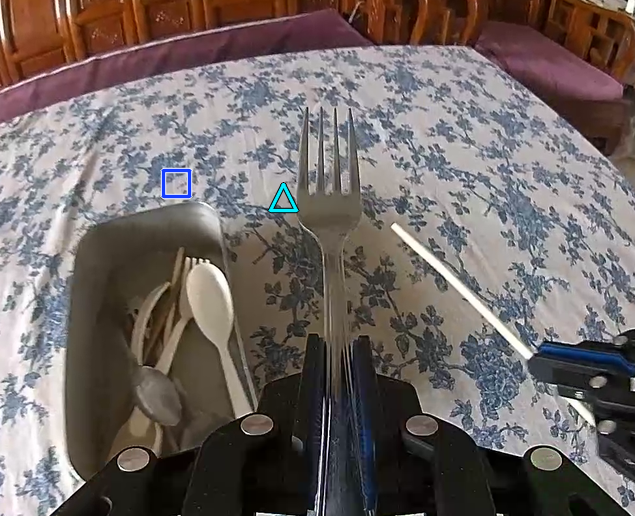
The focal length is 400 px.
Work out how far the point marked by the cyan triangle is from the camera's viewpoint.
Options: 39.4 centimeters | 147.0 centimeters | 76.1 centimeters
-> 39.4 centimeters
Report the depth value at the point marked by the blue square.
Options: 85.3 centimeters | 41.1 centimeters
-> 41.1 centimeters
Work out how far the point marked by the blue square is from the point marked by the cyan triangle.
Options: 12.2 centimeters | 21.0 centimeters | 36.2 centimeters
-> 12.2 centimeters
